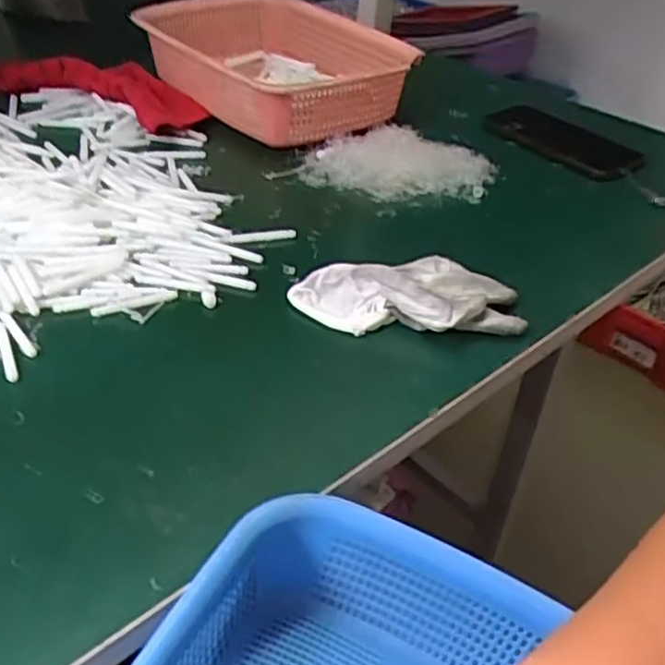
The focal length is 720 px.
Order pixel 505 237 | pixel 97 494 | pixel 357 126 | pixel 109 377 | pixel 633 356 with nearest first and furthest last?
pixel 97 494, pixel 109 377, pixel 505 237, pixel 357 126, pixel 633 356

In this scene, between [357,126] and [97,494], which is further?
[357,126]

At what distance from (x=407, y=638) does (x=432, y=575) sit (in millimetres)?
48

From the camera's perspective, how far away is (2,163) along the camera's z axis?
616 millimetres

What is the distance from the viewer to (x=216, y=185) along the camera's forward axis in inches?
24.99

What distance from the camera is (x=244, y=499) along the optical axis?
0.370m

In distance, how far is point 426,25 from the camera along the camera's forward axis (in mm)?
1725

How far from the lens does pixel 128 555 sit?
1.125 ft

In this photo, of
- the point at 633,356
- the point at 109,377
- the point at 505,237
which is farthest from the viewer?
the point at 633,356

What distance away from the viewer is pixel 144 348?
46.3cm

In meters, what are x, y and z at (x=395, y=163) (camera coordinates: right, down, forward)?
(0.057, -0.153, 0.650)

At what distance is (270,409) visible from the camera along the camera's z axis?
42.4 centimetres

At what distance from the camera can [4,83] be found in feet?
2.483

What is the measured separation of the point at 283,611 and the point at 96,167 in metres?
0.425

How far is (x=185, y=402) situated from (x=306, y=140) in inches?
14.12

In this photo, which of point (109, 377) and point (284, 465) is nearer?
point (284, 465)

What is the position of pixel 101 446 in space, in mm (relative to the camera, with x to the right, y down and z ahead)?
(-126, 62, 393)

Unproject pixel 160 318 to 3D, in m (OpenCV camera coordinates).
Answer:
(-0.118, -0.010, 0.492)

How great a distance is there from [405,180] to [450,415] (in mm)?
277

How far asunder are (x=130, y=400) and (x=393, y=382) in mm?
160

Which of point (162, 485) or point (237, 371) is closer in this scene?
point (162, 485)

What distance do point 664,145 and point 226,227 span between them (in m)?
0.476

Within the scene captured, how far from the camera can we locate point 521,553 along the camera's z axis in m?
1.670
